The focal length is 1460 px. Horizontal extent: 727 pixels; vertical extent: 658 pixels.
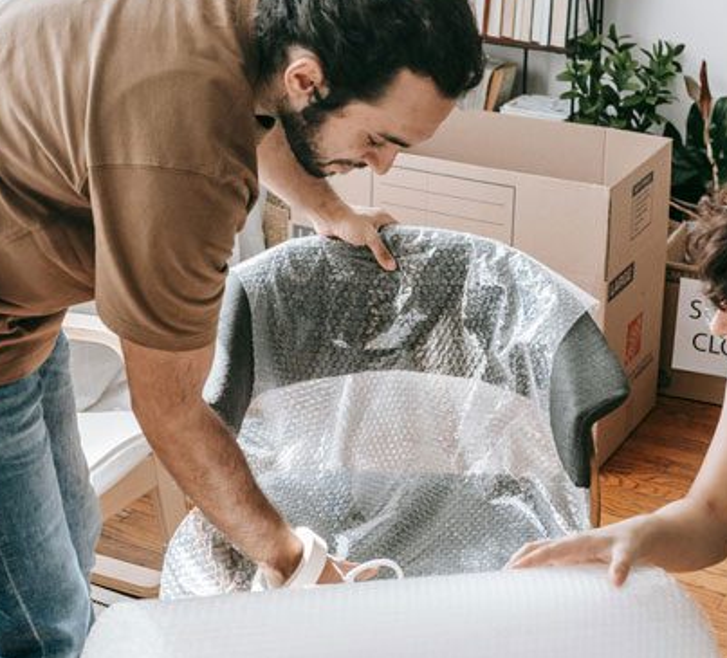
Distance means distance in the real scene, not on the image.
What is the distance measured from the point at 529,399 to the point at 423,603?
2.41ft

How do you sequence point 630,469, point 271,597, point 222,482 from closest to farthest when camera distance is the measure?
1. point 271,597
2. point 222,482
3. point 630,469

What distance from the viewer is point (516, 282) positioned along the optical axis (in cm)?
186

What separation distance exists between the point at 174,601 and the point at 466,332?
795 mm

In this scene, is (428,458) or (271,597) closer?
(271,597)

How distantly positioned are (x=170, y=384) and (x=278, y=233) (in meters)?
1.74

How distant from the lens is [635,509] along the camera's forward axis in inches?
99.0

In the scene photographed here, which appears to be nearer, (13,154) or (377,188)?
(13,154)

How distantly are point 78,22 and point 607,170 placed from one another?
62.6 inches

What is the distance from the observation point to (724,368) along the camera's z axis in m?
2.78

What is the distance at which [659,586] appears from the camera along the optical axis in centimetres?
123

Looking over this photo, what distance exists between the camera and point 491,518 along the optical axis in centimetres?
189

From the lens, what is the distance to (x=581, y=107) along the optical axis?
3125 mm

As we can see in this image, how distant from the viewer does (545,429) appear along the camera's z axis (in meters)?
1.87

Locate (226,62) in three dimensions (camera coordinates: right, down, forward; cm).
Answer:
(-11, -22, 121)

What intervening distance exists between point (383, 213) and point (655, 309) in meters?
1.01

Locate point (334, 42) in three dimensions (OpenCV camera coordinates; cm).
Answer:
(-2, -23, 120)

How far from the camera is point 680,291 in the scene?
2.78 meters

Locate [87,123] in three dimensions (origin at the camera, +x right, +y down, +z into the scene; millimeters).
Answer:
(-223, -166, 1194)

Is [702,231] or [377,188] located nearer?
[702,231]

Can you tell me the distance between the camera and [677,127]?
3.34 meters

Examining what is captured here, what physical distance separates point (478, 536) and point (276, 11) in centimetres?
85

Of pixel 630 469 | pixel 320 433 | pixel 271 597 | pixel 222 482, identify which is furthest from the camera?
pixel 630 469
